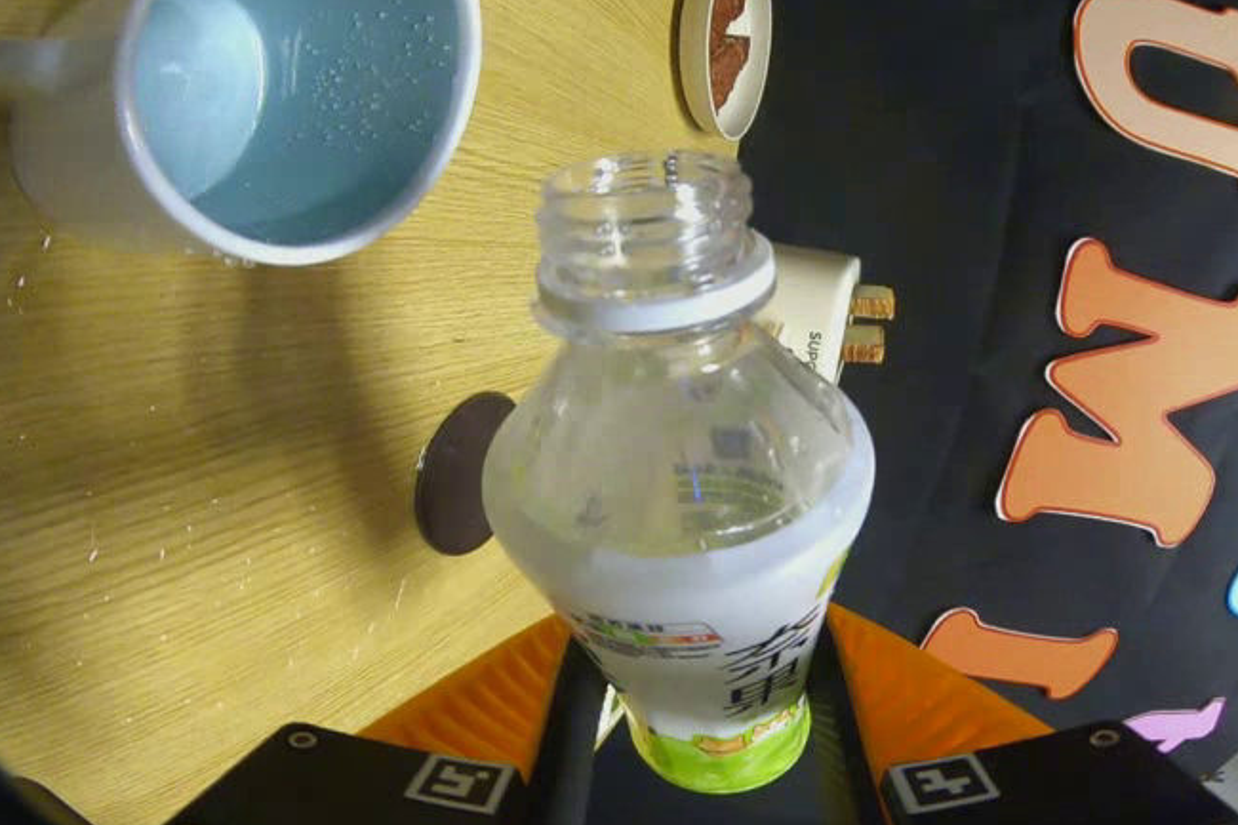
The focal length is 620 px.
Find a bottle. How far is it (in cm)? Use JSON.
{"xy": [680, 450], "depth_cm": 8.2}
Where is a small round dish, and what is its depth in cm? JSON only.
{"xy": [732, 113], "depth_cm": 56.7}
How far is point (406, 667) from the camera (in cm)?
30.5
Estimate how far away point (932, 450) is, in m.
0.651
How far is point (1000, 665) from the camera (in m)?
0.649
